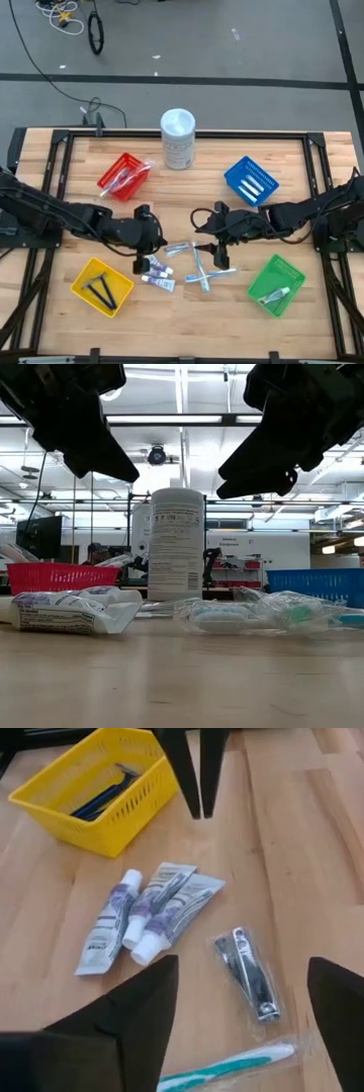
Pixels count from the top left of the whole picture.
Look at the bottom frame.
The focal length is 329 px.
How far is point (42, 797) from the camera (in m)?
0.333
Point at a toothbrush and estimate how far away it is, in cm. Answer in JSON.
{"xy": [222, 1068], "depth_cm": 19.8}
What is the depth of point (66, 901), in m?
0.302
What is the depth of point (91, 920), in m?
0.286
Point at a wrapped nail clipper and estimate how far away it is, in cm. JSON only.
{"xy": [248, 976], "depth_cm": 23.6}
